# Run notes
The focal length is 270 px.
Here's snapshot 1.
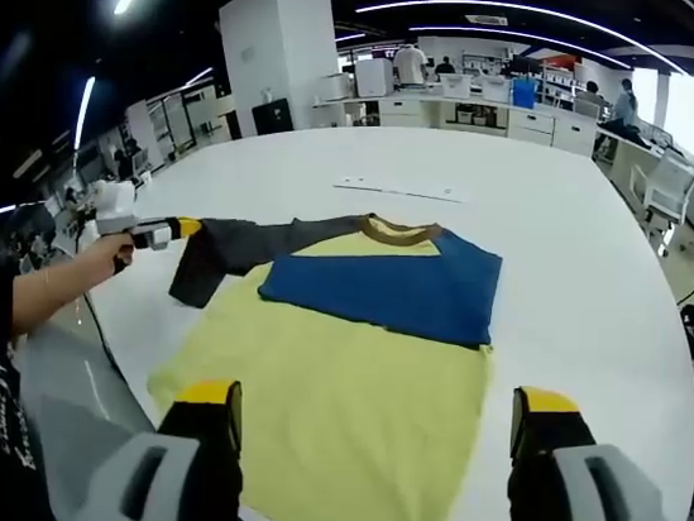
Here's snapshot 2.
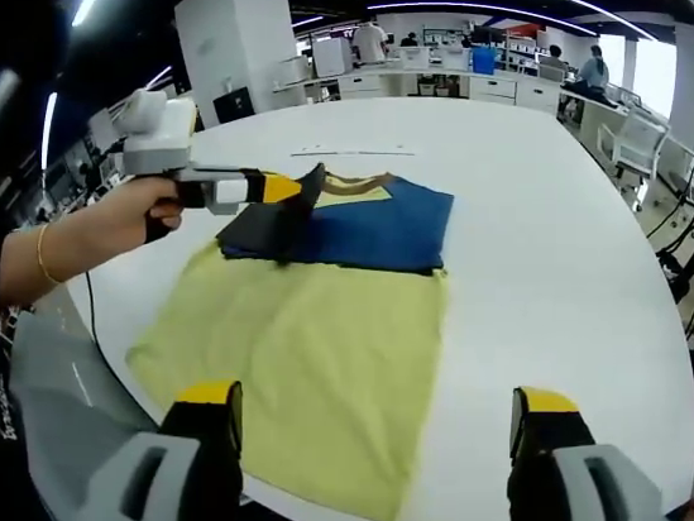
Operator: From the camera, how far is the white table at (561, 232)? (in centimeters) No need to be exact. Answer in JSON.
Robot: {"estimate_cm": 27}
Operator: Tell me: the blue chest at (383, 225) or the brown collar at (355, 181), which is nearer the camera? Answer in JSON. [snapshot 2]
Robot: {"estimate": "blue chest"}
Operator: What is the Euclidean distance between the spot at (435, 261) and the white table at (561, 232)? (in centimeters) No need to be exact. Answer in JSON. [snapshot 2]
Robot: {"estimate_cm": 20}
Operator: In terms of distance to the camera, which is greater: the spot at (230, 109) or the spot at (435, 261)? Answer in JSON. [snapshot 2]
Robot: {"estimate": "spot at (230, 109)"}
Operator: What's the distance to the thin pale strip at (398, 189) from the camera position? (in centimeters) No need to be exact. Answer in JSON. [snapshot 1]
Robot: {"estimate_cm": 54}
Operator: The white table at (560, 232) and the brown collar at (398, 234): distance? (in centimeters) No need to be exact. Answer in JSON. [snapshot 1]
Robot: {"estimate_cm": 30}
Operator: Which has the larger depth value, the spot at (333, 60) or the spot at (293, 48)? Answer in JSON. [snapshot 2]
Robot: {"estimate": "spot at (293, 48)"}
